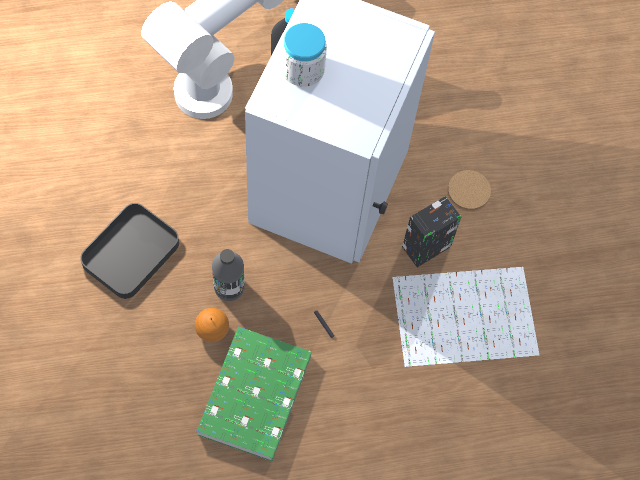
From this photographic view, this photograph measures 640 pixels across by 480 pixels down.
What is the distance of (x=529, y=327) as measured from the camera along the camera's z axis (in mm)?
2644

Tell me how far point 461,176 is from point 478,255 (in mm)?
199

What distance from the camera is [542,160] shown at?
2816 mm

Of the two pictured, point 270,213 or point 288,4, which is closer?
point 270,213

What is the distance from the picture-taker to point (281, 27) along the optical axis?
8.573 ft

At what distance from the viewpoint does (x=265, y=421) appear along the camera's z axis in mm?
2498

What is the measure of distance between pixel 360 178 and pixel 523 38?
852mm

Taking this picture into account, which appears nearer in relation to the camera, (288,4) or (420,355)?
(420,355)

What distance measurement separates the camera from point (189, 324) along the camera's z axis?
2.614 meters

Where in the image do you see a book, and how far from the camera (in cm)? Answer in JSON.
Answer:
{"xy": [254, 394], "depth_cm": 252.1}

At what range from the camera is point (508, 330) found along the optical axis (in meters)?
2.639

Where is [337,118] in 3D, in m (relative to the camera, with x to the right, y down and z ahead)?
(0.033, -0.229, 2.266)

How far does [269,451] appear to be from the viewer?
2473 millimetres

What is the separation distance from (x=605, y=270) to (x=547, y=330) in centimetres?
20.4

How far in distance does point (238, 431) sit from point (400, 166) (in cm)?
72.6

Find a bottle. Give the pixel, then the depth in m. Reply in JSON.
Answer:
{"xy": [228, 275], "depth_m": 2.522}

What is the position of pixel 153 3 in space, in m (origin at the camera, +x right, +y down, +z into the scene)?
(-0.408, -0.580, 2.949)

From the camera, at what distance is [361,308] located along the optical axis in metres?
2.646

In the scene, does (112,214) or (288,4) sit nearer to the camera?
(112,214)
